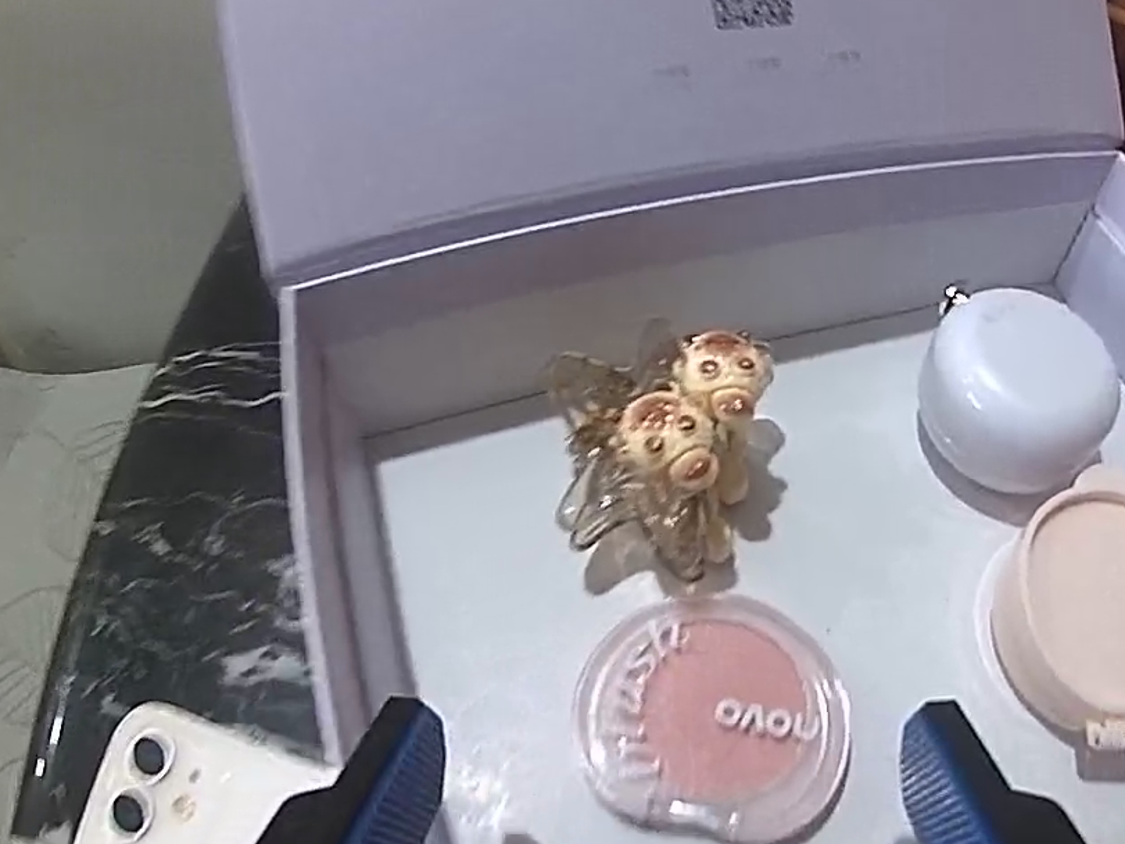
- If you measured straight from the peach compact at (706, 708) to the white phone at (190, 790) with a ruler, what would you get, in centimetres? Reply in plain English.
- Straight-line distance, the peach compact at (706, 708) to the white phone at (190, 790): 11 centimeters.
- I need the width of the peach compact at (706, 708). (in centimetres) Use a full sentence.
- For the peach compact at (706, 708), the width is 6 centimeters.
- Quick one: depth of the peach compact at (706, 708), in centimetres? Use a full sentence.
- The range from the camera to the peach compact at (706, 708) is 17 centimeters.
